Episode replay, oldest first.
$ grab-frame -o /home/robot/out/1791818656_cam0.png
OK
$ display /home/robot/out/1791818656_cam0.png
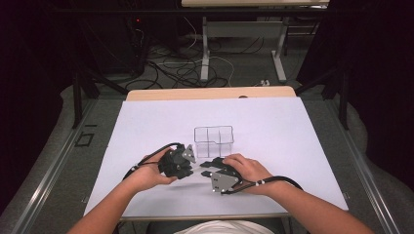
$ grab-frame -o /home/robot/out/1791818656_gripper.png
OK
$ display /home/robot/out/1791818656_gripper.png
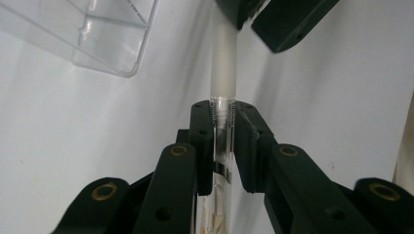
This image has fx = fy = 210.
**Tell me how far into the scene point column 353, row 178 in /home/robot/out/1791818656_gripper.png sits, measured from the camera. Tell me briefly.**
14.6 cm or so.

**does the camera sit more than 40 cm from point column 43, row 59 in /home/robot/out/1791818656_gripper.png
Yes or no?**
no

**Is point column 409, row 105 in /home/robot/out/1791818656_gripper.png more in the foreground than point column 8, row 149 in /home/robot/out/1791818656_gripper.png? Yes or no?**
yes

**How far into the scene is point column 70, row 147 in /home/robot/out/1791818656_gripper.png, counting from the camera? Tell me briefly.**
16.8 cm.

